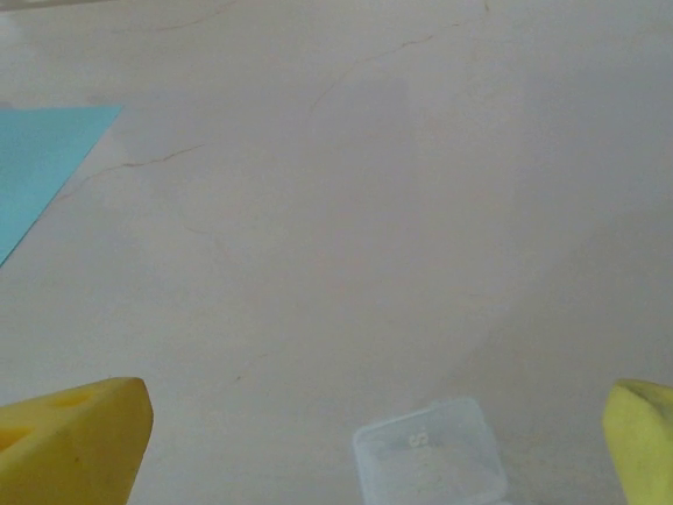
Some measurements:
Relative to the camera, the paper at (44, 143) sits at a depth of 0.298 meters.
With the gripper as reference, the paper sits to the left.
